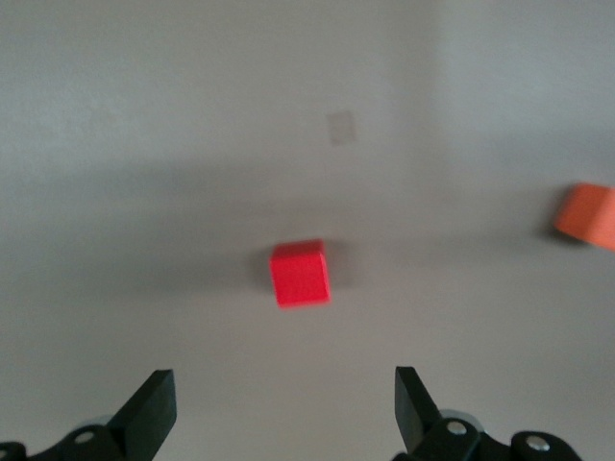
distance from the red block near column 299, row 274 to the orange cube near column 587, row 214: 0.267m
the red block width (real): 0.050m
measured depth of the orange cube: 0.335m
